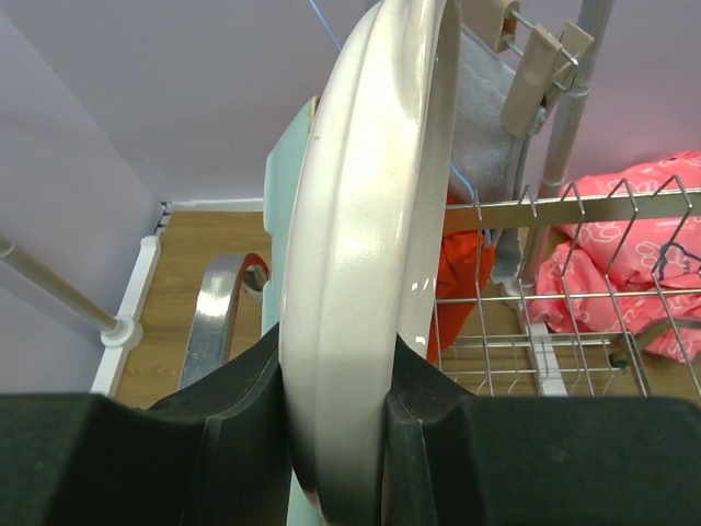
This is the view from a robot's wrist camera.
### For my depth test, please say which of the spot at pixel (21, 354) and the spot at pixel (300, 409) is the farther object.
The spot at pixel (21, 354)

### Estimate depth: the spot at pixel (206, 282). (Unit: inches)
9.2 inches

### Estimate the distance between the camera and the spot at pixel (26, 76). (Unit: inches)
23.0 inches

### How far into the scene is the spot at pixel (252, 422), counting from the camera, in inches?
2.9 inches

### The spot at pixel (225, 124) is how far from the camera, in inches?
27.4 inches

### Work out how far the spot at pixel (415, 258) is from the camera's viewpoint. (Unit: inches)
8.0 inches

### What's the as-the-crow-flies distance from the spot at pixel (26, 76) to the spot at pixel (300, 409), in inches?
28.6 inches

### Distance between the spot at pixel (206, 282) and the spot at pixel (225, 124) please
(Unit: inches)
21.2 inches

